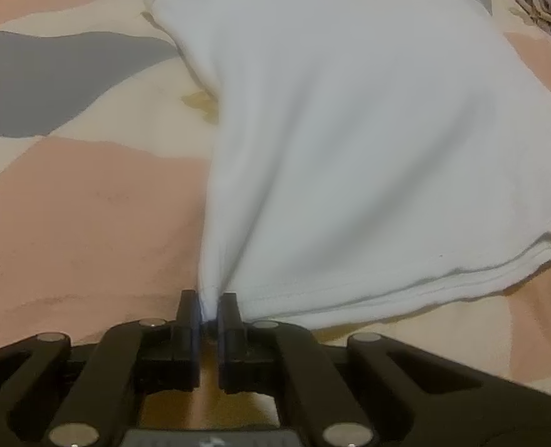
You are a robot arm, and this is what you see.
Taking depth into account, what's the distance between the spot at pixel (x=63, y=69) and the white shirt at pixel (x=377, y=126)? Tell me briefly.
Straight line: 182 millimetres.
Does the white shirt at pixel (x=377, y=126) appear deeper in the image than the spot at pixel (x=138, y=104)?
yes
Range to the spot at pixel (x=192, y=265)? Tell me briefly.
I'd say 178 millimetres.
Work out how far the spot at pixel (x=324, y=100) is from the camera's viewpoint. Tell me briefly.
265 millimetres, roughly.
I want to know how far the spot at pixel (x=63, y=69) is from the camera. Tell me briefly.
Looks like 233 millimetres.
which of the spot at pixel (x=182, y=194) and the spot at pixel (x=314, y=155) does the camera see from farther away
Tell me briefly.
The spot at pixel (x=314, y=155).
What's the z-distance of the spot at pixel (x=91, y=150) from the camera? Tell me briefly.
The camera is 190 millimetres from the spot at pixel (x=91, y=150).
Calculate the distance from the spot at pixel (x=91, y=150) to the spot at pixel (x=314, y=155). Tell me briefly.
I get 108 millimetres.
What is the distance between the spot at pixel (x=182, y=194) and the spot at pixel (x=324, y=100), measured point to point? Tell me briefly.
Estimated: 115 millimetres.
